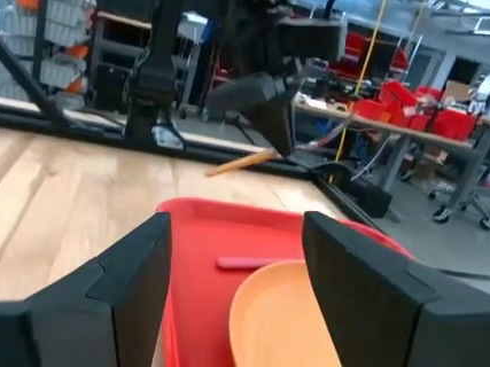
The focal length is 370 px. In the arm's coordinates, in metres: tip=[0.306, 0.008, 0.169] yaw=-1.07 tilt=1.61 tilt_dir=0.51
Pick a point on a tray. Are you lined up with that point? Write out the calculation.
Tray: pixel (219, 229)
Where the gripper would land if it went straight down: below the image
Error right in the image ≈ 0.056 m
Error up in the image ≈ 0.327 m
Image right, in the arm's axes = (cos(yaw), sin(yaw)) = (cos(-1.07), sin(-1.07)) = (0.480, -0.877)
Image up, in the arm's axes = (-sin(yaw), cos(yaw)) = (0.877, 0.480)
Move = error right × image right + error up × image up = 0.056 × (0.480, -0.877) + 0.327 × (0.877, 0.480) = (0.314, 0.108) m
New position = tip + move = (0.306, 0.008) + (0.314, 0.108) = (0.620, 0.116) m
Distance to move = √(0.314² + 0.108²) = 0.332 m
Lined up (within 0.02 m)? 0.332 ≥ 0.02, so no
